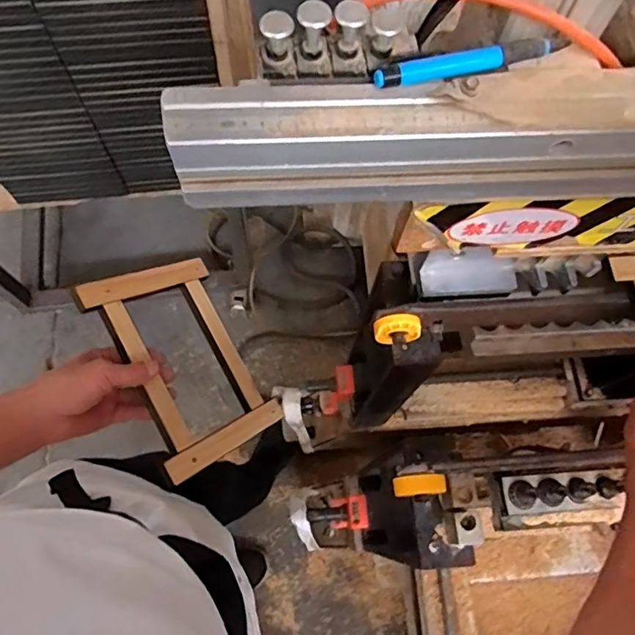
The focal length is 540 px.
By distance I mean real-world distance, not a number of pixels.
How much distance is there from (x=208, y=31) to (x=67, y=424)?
1.612 feet

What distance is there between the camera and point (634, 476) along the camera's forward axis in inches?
16.75

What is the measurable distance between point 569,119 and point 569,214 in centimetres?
12.5

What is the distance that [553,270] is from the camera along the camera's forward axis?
0.600 metres

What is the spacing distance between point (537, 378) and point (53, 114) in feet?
3.030

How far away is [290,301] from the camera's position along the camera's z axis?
1.674 m

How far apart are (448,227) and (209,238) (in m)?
1.420

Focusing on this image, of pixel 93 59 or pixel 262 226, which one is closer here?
pixel 93 59

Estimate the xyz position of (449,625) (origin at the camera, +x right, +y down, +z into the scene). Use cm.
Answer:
(26.8, 62.9, 110.1)

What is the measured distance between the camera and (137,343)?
615 mm

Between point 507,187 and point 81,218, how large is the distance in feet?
5.245

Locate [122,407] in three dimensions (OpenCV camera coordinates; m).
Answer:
(-0.217, 0.100, 0.599)

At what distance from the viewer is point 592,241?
1.560ft

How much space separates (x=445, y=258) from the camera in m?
0.563

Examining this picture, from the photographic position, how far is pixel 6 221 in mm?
1563

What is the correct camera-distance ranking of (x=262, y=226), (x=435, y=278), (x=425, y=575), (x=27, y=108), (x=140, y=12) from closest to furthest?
(x=435, y=278) → (x=140, y=12) → (x=27, y=108) → (x=425, y=575) → (x=262, y=226)

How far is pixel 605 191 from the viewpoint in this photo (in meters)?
0.405

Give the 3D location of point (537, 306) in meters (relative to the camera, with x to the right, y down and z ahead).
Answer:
(0.231, -0.011, 0.565)

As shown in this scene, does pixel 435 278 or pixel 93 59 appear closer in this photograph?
pixel 435 278

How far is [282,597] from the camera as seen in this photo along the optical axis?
1.388 m

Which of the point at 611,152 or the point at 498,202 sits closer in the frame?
the point at 611,152

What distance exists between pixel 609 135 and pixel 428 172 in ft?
0.370

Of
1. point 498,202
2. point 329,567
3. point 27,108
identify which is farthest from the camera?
point 329,567
